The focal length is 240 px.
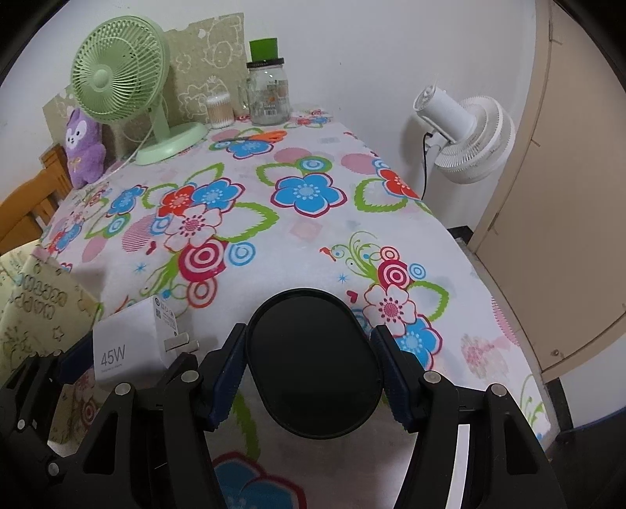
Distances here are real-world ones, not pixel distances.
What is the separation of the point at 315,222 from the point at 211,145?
29.8 cm

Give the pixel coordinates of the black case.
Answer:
[313, 364]

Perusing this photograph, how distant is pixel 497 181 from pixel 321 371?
1254mm

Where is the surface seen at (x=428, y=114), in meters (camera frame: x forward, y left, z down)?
(0.453, -0.288, -0.378)

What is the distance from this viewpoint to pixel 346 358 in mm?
103

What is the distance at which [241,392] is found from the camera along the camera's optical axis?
136 mm

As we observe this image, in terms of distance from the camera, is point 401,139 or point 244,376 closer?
point 244,376

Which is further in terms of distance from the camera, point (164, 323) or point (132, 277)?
point (132, 277)

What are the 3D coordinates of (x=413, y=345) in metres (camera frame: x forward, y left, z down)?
(0.151, -0.071, 0.054)

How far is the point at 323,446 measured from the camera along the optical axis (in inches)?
4.48

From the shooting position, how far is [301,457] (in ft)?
0.360

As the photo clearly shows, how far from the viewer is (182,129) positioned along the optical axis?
0.407 m

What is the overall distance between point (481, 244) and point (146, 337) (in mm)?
1411

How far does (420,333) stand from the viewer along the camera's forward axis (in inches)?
6.13

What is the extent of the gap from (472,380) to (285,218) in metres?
0.216

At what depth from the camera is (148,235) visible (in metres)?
0.229

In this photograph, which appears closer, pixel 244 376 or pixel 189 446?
pixel 189 446

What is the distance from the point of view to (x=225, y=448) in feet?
0.365
